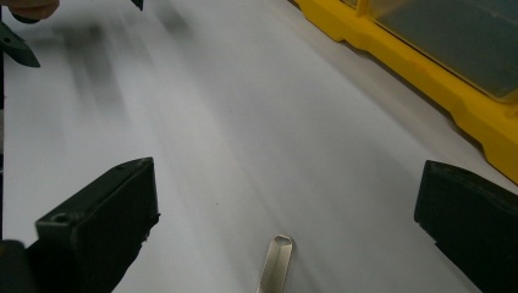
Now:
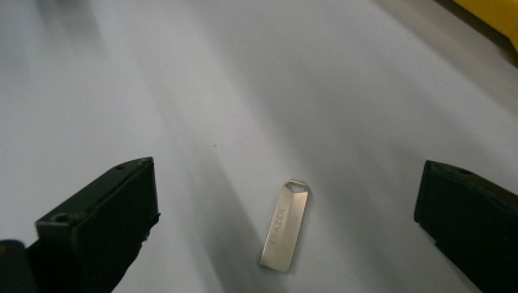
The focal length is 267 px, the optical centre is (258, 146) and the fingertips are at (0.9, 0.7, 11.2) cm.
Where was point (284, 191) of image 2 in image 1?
[273, 245]
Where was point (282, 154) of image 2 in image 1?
[272, 211]
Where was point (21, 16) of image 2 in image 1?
[60, 90]
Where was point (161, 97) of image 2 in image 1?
[173, 159]
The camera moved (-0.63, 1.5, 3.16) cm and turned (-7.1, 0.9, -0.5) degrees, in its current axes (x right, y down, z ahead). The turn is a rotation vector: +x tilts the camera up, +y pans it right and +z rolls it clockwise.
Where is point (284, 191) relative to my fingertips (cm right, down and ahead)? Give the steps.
In image 1: (273, 245)
Lens distortion: small
Without the rotation = (273, 245) rotated by (7.1, -0.9, 0.5) degrees = (268, 209)
Shift in y = 209 - 191 = 18 px
Pixels from centre = 209 - 146 = 63 px
Depth = (focal length * move down - pixels from centre * move ahead) / shift = (267 * 1.5 - 63 * 3.16) / 18 = (400.5 - 199.08) / 18 = 201.42 / 18 = 11.2 cm
Right of the camera = (x - centre x) * depth / focal length = (284 - 258) * 11.2 / 267 = 1.1 cm
Down from the camera = (y - centre y) * depth / focal length = (191 - 146) * 11.2 / 267 = 1.9 cm
Offset = (right, down, depth) - fingertips = (1.1, 1.9, 11.2) - (0.9, 0.7, 11.2) = (0.2, 1.2, 0.0) cm
Would closing now pinch that exact spot? maybe
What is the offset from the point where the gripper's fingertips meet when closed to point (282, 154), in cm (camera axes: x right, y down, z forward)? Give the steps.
In image 1: (272, 211)
Lens distortion: small
Without the rotation = (272, 211) rotated by (7.1, -0.9, 0.5) degrees = (267, 177)
Shift in y = 177 - 154 = 23 px
Pixels from centre = 177 - 146 = 31 px
Depth = (focal length * move down - pixels from centre * move ahead) / shift = (267 * 1.5 - 31 * 3.16) / 23 = (400.5 - 97.96) / 23 = 302.54 / 23 = 13.2 cm
Right of the camera = (x - centre x) * depth / focal length = (282 - 258) * 13.2 / 267 = 1.2 cm
Down from the camera = (y - centre y) * depth / focal length = (154 - 146) * 13.2 / 267 = 0.4 cm
Offset = (right, down, depth) - fingertips = (1.2, 0.4, 13.2) - (0.9, 0.7, 11.2) = (0.3, -0.3, 2.0) cm
Would closing now pinch that exact spot? no
